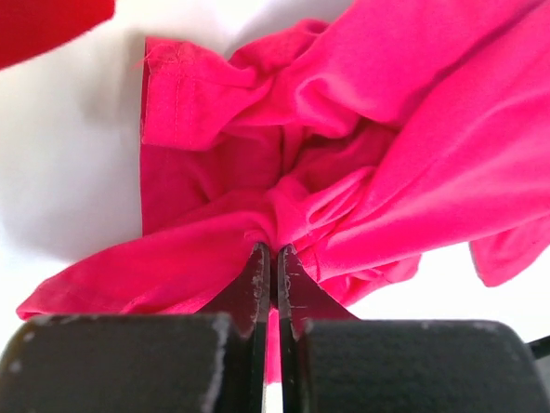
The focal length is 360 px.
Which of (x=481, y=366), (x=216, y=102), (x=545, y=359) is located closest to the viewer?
(x=481, y=366)

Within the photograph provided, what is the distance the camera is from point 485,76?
174 mm

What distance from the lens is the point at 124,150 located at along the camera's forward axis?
19.1cm

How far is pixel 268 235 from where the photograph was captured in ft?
0.515

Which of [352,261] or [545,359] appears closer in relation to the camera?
[352,261]

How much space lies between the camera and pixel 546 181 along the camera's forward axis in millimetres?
204

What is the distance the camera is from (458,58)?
18.0 centimetres

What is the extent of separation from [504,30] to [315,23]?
99 mm

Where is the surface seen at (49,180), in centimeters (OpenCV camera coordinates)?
(-11.6, -1.3, 18.8)

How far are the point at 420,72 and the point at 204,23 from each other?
0.108m

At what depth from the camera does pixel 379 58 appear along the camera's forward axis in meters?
0.173

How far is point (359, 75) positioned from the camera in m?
0.170

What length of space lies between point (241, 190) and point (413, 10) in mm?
121

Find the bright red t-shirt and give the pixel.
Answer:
[34, 17]

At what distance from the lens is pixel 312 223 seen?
0.537 ft

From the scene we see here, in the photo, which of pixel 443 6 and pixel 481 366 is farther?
pixel 443 6

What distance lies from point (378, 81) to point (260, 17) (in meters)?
0.067

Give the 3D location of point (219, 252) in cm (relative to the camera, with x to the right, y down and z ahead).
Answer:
(-2.5, 2.1, 16.5)
